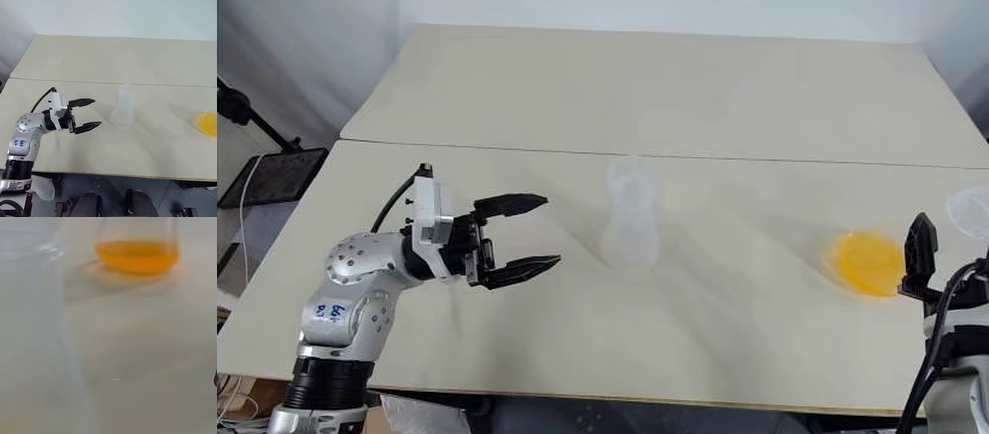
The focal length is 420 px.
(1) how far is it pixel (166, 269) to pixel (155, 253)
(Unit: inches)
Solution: 1.1in
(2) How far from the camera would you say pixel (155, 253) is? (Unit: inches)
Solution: 17.7in
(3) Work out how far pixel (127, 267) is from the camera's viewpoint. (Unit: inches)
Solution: 18.4in
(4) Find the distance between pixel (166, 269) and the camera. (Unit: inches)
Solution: 18.6in
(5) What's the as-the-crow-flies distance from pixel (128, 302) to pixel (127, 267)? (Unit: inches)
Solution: 2.0in
